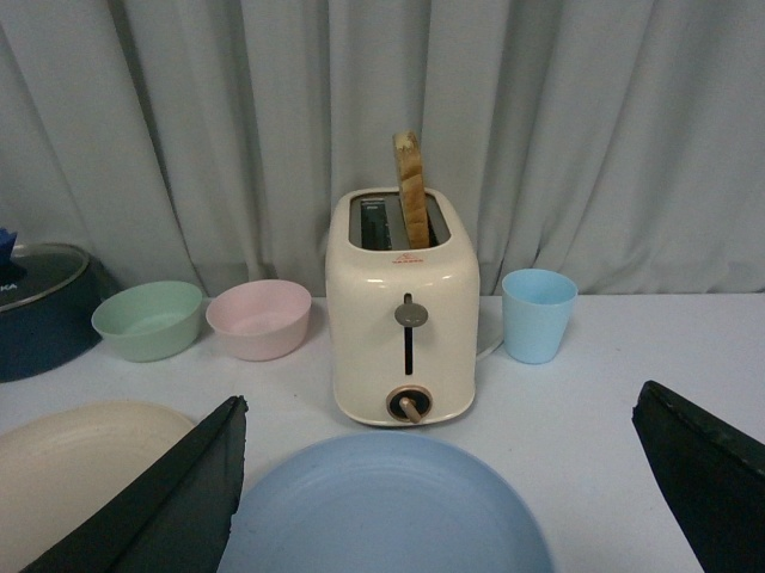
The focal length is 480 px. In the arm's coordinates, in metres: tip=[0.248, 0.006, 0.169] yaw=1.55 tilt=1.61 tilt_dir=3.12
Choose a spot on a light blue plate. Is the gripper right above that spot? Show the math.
Light blue plate: at (384, 500)
Where the gripper would land: below the image
Offset right in the image: about -0.016 m
Offset up in the image: about 0.169 m
Image right, in the arm's axes = (cos(yaw), sin(yaw)) = (cos(1.55), sin(1.55)) = (0.021, 1.000)
Image up, in the arm's axes = (-sin(yaw), cos(yaw)) = (-1.000, 0.021)
Move = offset right * image right + offset up * image up = -0.016 * (0.021, 1.000) + 0.169 * (-1.000, 0.021) = (-0.169, -0.012) m
Goal = tip + move = (0.248, 0.006) + (-0.169, -0.012) = (0.079, -0.006) m
Length of the move = sqrt((-0.169)^2 + (-0.012)^2) = 0.169 m
Lined up (within 0.02 m)? 0.169 >= 0.02, so no
